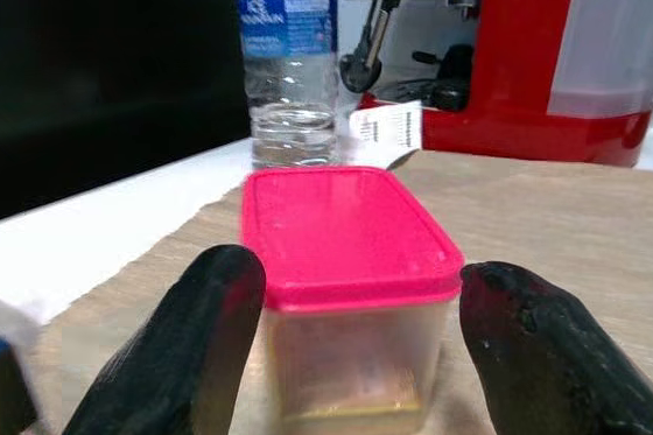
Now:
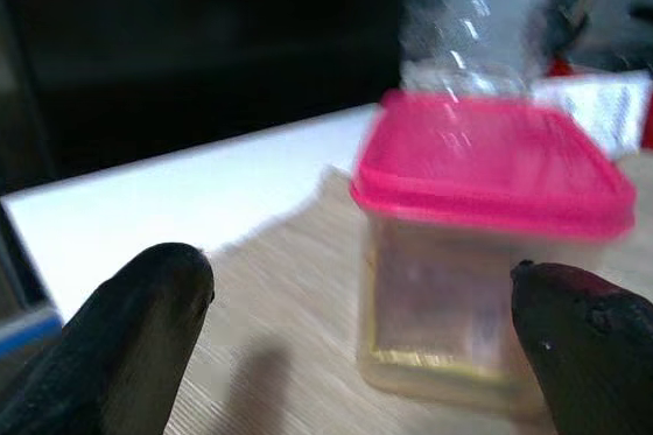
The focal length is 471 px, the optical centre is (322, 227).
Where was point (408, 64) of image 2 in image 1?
[254, 108]
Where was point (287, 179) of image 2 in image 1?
[175, 202]
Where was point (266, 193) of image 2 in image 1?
[161, 213]
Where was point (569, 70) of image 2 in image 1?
[374, 101]
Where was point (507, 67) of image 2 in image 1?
[318, 103]
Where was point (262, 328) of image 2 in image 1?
hidden
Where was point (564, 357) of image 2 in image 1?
on the gripper
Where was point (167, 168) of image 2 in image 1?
[71, 208]
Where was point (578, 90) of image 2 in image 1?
[379, 114]
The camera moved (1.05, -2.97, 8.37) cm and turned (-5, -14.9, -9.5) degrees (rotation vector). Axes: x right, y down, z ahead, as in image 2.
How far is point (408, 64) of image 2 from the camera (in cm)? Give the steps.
Match in image 1: (254, 108)
Lens distortion: small
Without the rotation = (254, 108) rotated by (5, 14.9, 9.5) degrees = (401, 63)
Shift in x = 401 − 408 = -7 px, too small to triangulate
Depth by eye ≈ 21.9 cm
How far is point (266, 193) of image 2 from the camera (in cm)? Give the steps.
Match in image 1: (161, 213)
Lens distortion: small
Without the rotation = (161, 213) rotated by (5, 14.9, 9.5) degrees = (296, 158)
Shift in y = 158 − 193 = -35 px
Pixels from centre = 158 − 227 = -69 px
Depth = (focal length × move down − pixels from centre × move ahead) ÷ shift = (471 × (-2.97) − (-69) × 8.37) ÷ (-35) = (-1398.87 − (-577.53)) ÷ (-35) = -821.34 ÷ (-35) = 23.5 cm
